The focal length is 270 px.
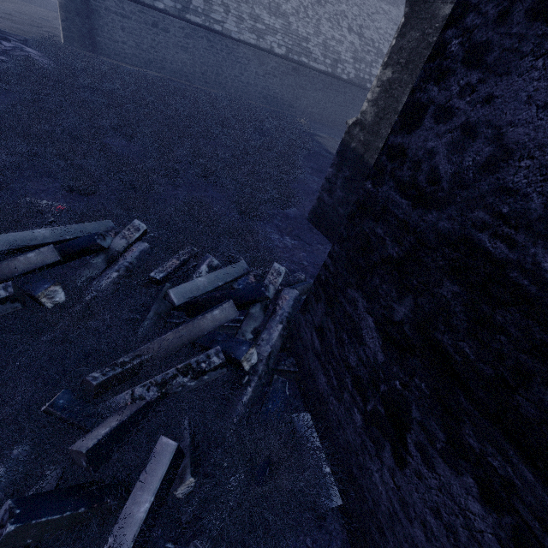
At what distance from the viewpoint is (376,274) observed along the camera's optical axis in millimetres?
2047

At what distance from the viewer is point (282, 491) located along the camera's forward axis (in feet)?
6.73

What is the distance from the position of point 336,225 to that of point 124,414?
5018 millimetres

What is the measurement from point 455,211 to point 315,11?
938 inches

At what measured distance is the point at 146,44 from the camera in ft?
50.3

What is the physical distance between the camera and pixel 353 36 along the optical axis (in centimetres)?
1916

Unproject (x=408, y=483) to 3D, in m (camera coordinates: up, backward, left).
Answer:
(-1.30, -1.70, -0.84)

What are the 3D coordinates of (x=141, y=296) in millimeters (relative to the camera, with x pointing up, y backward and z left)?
(-273, -3297, 1592)

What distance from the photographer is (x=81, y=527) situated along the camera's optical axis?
1.66 meters

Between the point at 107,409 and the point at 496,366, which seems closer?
the point at 496,366

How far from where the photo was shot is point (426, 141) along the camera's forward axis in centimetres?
171

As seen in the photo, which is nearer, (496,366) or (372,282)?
(496,366)

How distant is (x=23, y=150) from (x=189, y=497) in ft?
18.7

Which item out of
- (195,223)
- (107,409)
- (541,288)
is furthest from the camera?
(195,223)

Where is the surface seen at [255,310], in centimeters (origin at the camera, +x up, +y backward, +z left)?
(-44, -332, 22)

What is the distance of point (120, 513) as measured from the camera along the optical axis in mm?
1750

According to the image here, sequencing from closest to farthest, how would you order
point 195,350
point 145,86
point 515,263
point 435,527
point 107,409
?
point 515,263, point 435,527, point 107,409, point 195,350, point 145,86

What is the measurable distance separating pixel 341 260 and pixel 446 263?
1008 mm

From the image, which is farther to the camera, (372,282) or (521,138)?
(372,282)

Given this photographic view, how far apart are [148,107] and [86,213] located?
6405mm

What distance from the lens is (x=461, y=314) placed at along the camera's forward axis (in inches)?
56.6

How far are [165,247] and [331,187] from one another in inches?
147

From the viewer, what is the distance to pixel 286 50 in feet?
55.8
